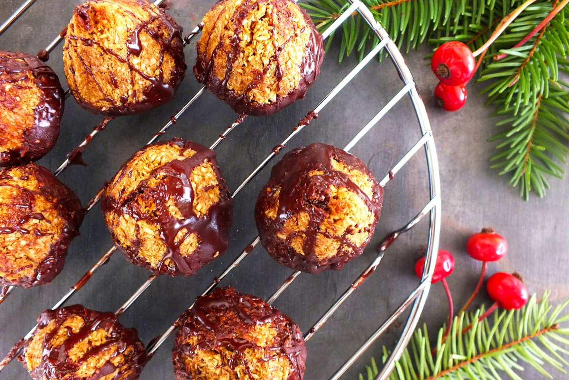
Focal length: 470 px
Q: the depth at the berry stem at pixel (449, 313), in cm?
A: 18.5cm
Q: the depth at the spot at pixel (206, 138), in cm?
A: 18.5cm
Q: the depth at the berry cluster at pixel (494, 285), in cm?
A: 18.3cm
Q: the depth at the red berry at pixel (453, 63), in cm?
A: 16.3cm
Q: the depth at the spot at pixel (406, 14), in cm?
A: 17.3cm
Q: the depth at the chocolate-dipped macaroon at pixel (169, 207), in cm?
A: 14.0cm
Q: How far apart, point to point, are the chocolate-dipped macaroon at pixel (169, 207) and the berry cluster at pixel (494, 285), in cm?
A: 12.9cm
